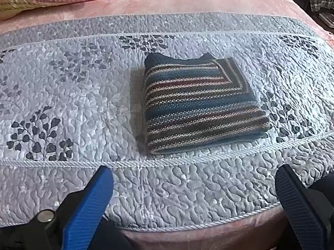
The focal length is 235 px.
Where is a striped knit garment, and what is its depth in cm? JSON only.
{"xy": [199, 103], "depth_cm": 52.1}
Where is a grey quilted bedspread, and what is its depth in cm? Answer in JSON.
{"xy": [41, 87], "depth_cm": 57.3}
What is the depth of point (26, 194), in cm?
36.4
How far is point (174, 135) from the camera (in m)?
0.49
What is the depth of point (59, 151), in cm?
46.1
